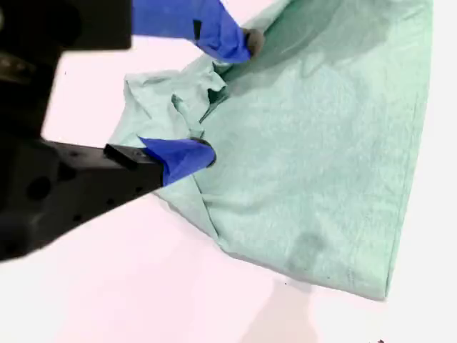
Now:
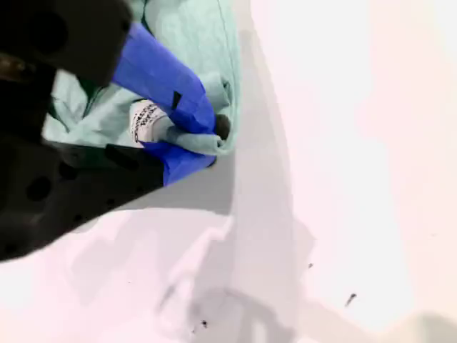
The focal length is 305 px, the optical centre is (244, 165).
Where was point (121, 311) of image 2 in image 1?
[266, 294]
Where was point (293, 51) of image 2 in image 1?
out of view
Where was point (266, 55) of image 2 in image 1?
out of view
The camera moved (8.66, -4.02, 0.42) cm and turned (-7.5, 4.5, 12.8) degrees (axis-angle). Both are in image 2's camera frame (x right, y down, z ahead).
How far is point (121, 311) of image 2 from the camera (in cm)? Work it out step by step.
Match in image 1: (266, 294)
Lens distortion: too large to triangulate
Depth by eye ≈ 18.6 cm
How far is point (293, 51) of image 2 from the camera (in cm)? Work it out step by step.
Match in image 1: out of view, so can't triangulate
Depth by eye ≈ 14.3 cm
